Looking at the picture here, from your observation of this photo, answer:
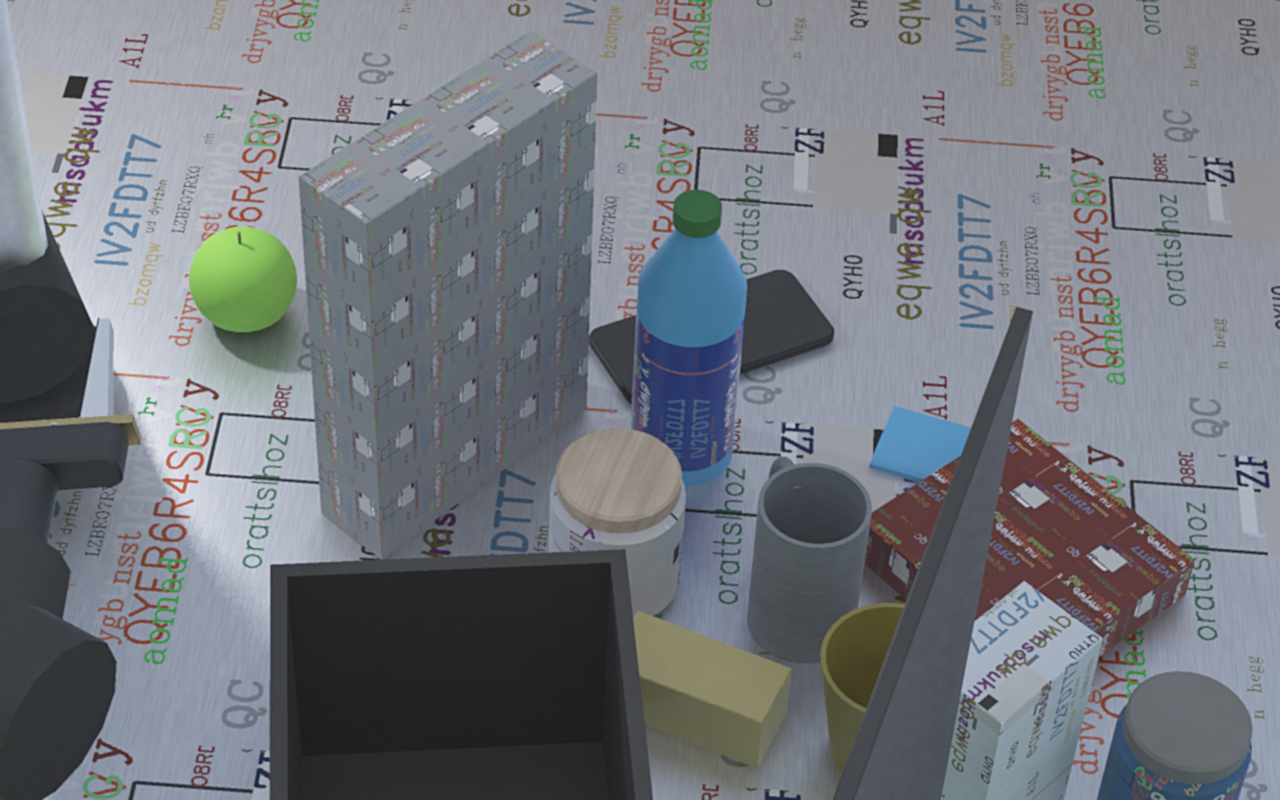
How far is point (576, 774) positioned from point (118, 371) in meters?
0.46

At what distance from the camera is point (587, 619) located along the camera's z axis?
164.5cm

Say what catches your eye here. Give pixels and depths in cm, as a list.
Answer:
- box (709,690): 170.7 cm

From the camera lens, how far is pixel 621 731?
157.6cm

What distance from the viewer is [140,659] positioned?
176.5cm

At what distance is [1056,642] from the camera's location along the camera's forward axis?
159.0 centimetres

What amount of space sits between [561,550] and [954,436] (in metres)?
0.31

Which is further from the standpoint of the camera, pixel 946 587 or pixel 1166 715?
pixel 1166 715

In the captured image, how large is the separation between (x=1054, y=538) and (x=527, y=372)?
35.3 cm

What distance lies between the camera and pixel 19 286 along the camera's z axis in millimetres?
1778

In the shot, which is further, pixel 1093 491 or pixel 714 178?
pixel 714 178

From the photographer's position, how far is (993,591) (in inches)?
70.09

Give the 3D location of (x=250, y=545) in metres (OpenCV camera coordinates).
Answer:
(-0.250, 0.093, 1.832)

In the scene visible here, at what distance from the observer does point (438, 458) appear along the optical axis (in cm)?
181.4

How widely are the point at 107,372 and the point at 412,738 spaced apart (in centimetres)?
32.0

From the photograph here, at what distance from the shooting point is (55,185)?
2062 mm

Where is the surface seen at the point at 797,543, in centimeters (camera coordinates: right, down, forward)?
(9.4, 8.6, 170.4)

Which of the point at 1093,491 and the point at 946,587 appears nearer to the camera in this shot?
the point at 946,587
